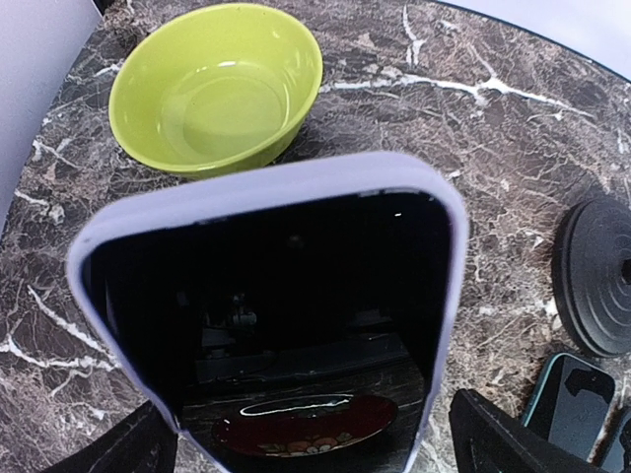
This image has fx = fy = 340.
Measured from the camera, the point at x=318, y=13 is 226 mm away.
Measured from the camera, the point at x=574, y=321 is 156 mm away.
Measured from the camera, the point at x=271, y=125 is 188 mm away.
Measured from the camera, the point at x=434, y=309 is 65 mm away.
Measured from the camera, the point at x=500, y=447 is 61 mm away.
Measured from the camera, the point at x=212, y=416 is 81 mm away.
